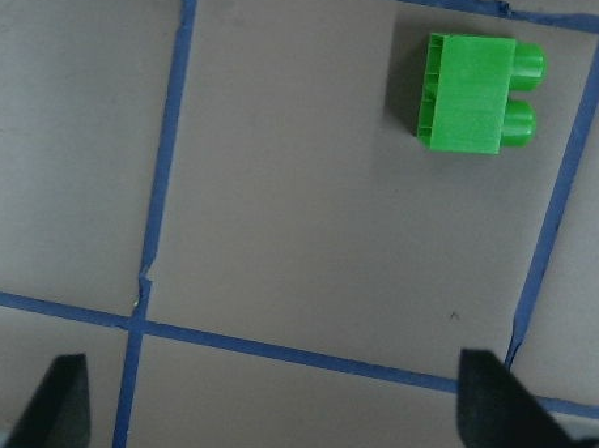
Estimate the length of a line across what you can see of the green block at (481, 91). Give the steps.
Real size: about 6.1 cm
Edge pixels: (474, 152), (489, 37)
Size in the image = sqrt((489 - 474)^2 + (152 - 37)^2) = 116 px
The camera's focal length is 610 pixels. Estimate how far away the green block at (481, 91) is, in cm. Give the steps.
Distance = focal length * real size / size in the image = 610 * 6.1 / 116 = 32.1 cm
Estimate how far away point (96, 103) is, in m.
0.376
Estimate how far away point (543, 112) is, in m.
0.351
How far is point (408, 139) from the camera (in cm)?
36.2
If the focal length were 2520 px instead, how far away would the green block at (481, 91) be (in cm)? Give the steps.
Distance = focal length * real size / size in the image = 2520 * 6.1 / 116 = 132.5 cm
